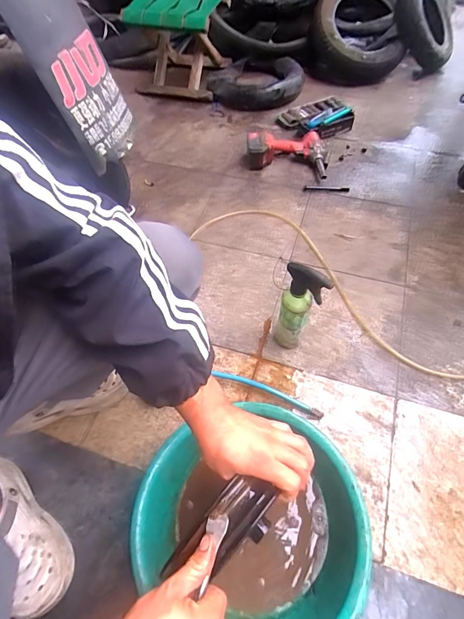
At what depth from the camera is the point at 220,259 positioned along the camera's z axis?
36.49 inches

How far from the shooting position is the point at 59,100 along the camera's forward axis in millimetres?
569

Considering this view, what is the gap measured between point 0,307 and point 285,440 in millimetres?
339

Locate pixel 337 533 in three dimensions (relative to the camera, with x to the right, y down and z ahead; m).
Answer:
(0.167, 0.355, 0.530)

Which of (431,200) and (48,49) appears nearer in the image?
(48,49)

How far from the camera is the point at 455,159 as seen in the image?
1135mm

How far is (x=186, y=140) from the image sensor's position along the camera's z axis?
4.026ft

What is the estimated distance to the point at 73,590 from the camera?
56.1 centimetres

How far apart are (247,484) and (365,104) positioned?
4.939ft

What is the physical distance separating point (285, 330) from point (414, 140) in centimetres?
100.4

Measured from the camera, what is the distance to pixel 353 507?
1.695 ft

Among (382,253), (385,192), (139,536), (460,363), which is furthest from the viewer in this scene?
(385,192)

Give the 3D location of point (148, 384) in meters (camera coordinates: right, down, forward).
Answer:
(-0.094, 0.085, 0.377)

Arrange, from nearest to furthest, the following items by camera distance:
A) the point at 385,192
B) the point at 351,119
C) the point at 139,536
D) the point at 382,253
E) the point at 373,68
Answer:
1. the point at 139,536
2. the point at 382,253
3. the point at 385,192
4. the point at 351,119
5. the point at 373,68

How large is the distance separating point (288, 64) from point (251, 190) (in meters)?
0.650

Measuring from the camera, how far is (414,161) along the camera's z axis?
3.700 feet

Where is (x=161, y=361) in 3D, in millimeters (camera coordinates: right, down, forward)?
(-76, 56, 361)

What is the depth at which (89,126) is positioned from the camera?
24.63 inches

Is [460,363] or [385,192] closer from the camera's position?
[460,363]

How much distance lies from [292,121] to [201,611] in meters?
1.356

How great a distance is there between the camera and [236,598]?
540 mm

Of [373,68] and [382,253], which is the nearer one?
[382,253]

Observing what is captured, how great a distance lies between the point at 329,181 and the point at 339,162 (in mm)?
117
